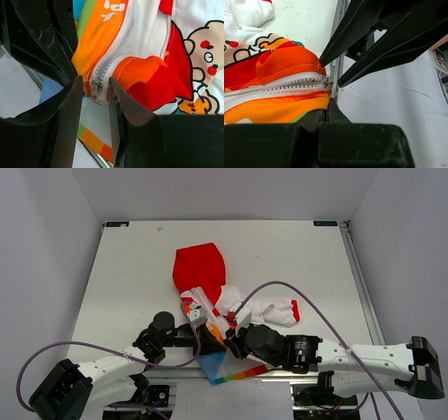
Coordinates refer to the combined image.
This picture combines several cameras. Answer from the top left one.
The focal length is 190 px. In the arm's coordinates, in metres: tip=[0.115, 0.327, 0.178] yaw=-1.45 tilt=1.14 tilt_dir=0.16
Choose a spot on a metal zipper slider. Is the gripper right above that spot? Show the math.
Metal zipper slider: at (97, 87)
Going straight down, the gripper lands at: (97, 84)
Error right in the image ~ 0.000 m
Error up in the image ~ -0.002 m
Image right, in the arm's axes = (cos(yaw), sin(yaw)) = (cos(-1.45), sin(-1.45)) = (0.121, -0.993)
Image up, in the arm's axes = (-sin(yaw), cos(yaw)) = (0.993, 0.121)
Move = error right * image right + error up * image up = 0.000 * (0.121, -0.993) + (-0.002) * (0.993, 0.121) = (-0.002, 0.000) m
Target = tip + move = (0.115, 0.327) + (-0.002, 0.000) = (0.113, 0.327) m
Length of the move = sqrt((-0.002)**2 + 0.000**2) = 0.002 m
Lined up (within 0.02 m)? 0.002 < 0.02, so yes
